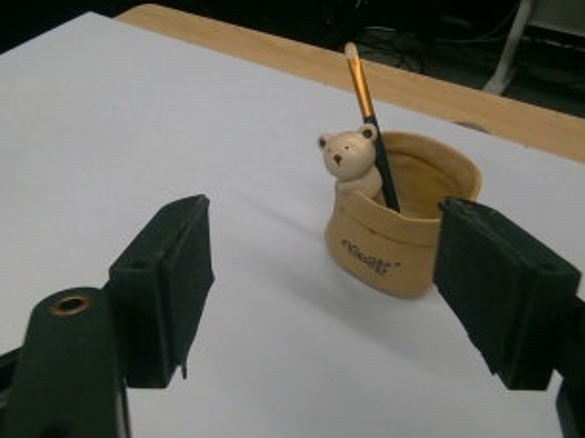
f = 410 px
How far does the cup near (397,225) lie from the point of view of this shot? [inches]
8 inches

Report the point-to-point distance between point (218,238) and the cup near (397,225). [inches]
6 inches

Point (88,143): less than 35 inches from camera?
yep

